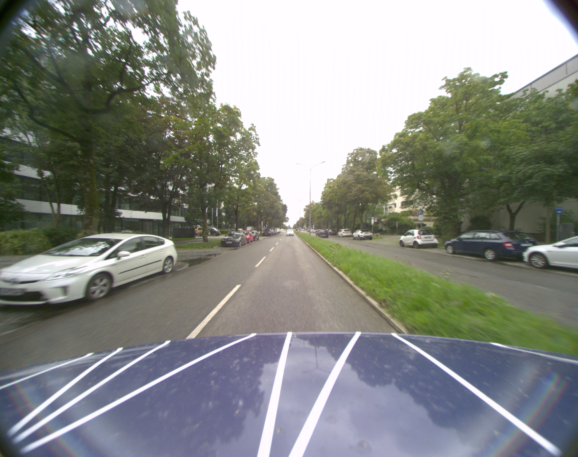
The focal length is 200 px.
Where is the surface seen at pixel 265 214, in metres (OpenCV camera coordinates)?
(-6.54, -4.17, 53.18)

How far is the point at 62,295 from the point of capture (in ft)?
13.5

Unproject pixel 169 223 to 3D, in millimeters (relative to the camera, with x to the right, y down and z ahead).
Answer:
(-14399, -843, 24146)

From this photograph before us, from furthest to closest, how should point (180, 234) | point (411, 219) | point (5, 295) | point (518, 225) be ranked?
1. point (411, 219)
2. point (180, 234)
3. point (518, 225)
4. point (5, 295)

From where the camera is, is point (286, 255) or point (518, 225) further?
point (518, 225)

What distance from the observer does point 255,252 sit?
49.7 feet

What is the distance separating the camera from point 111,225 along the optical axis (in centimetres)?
1616

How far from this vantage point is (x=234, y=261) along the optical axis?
35.5ft

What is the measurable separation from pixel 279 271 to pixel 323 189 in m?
50.2

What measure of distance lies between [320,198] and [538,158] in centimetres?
4273

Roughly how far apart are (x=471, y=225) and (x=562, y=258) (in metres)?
25.5

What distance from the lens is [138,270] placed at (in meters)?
6.04

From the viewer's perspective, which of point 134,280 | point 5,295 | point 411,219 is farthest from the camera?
point 411,219

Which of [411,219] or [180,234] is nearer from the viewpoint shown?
[180,234]

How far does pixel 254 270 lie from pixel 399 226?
1469 inches

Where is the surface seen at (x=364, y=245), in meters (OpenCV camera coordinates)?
(7.33, 1.43, 19.97)

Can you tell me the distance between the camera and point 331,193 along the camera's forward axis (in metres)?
40.7

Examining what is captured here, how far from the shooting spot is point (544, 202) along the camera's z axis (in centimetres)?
1000

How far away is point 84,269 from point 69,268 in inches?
11.0

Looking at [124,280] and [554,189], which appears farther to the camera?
[554,189]

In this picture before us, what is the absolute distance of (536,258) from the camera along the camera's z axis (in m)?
8.09

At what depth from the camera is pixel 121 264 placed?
5.44 m

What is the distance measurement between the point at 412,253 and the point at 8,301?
16.8 meters
